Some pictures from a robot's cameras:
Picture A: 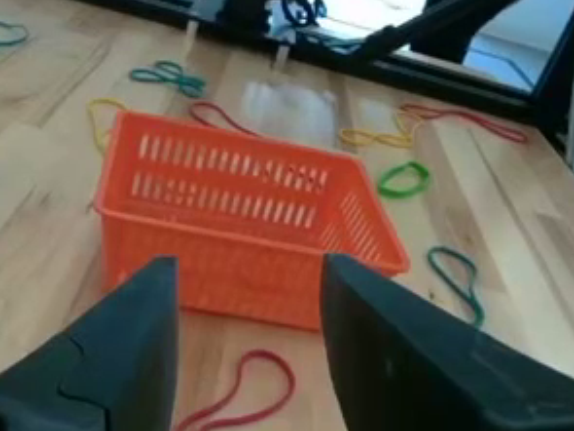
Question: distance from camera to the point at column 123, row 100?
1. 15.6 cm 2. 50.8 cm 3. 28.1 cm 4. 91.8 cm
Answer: 2

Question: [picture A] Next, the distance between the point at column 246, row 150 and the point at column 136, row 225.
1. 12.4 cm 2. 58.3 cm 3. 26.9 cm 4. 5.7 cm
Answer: 1

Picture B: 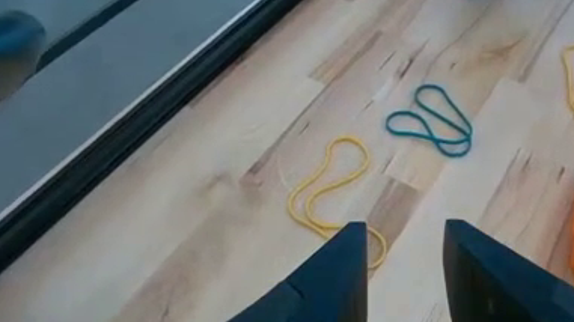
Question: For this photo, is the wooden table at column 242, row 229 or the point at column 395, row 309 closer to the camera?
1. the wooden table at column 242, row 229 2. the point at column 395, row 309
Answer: 2

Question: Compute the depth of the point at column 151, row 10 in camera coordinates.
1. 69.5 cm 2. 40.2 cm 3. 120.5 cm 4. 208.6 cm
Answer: 4

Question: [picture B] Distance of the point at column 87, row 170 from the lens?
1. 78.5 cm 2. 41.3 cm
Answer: 2

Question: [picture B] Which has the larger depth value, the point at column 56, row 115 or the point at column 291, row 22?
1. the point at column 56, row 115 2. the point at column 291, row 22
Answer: 1

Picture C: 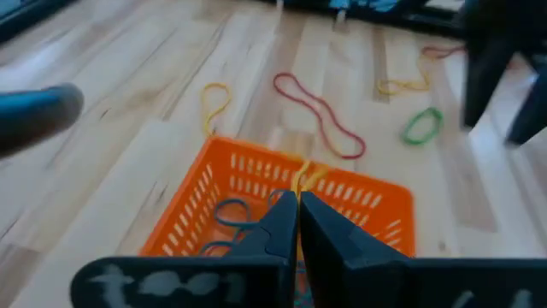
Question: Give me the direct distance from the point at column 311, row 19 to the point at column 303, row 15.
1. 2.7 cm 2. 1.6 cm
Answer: 2

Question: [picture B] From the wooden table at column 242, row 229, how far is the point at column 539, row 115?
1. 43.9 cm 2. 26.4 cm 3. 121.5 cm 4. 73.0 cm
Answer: 2

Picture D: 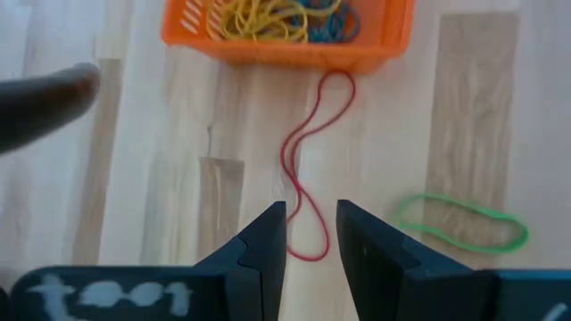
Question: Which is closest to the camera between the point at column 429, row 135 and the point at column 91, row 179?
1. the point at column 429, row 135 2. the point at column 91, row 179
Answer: 1

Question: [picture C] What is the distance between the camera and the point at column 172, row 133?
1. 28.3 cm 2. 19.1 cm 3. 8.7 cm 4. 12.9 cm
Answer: 1

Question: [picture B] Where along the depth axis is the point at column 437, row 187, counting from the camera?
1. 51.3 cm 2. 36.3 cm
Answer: 2

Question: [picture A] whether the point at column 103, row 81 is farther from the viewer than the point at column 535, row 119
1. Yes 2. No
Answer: 2

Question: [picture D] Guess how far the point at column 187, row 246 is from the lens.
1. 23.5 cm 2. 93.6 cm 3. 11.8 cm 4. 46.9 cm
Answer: 1

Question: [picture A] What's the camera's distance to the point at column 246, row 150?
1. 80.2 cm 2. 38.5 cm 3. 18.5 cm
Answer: 2

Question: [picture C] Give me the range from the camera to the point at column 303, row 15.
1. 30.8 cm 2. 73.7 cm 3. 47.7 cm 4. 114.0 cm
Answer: 3

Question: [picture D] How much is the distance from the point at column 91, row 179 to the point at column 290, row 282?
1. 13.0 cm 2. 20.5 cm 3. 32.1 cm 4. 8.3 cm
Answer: 2

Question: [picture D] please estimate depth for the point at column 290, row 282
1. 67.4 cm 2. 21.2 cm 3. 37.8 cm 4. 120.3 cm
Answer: 2

